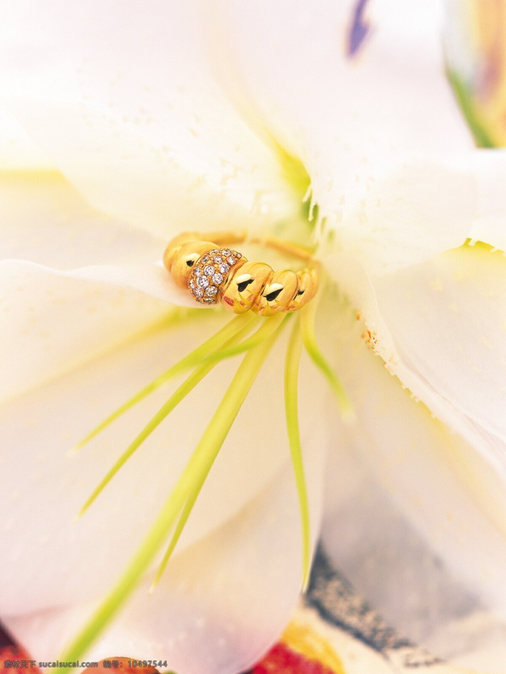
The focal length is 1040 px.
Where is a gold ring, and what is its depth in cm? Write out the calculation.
Location: (239, 274)
Edge pixels: (163, 258), (316, 291)
Span in the image = sqrt((316 - 163)^2 + (291 - 258)^2) = 157 px
Real span: about 2.1 cm
Depth = focal length * real span / span in the image = 1040 * 2.1 / 157 = 13.9 cm
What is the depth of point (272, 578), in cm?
16.0
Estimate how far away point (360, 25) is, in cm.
12.1
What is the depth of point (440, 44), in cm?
12.2
